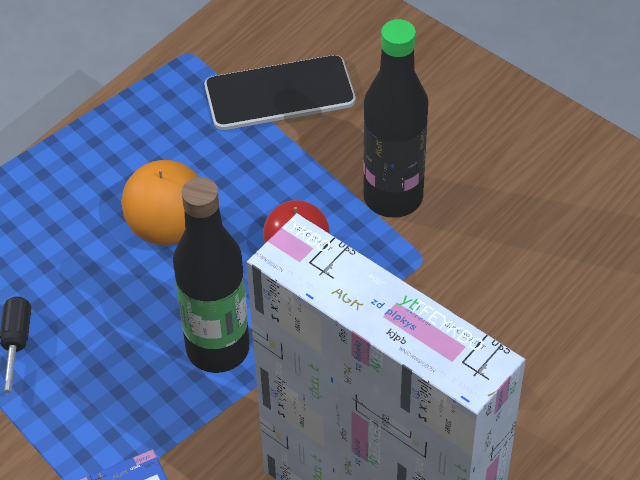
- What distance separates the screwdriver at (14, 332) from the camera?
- 5.1 feet
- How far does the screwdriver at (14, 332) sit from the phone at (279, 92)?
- 1.3 feet
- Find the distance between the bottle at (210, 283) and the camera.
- 4.7 feet
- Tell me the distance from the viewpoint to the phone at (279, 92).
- 5.7 feet
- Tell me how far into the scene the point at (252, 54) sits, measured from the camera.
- 5.8 feet
